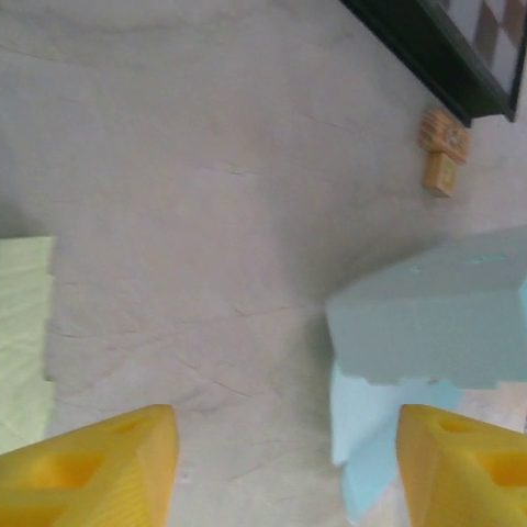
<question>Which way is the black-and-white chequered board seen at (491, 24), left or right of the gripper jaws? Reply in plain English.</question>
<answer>Should be right.</answer>
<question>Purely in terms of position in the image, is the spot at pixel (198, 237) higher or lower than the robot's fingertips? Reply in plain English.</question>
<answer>In the image, the spot at pixel (198, 237) appears higher than the robot's fingertips.</answer>
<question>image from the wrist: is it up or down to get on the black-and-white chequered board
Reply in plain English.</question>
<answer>Move the hand up.</answer>
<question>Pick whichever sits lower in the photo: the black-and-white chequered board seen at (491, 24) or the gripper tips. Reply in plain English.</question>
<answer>The gripper tips are lower in the photo.</answer>
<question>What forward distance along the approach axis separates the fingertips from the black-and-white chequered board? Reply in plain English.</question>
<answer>Estimated 32 cm.</answer>
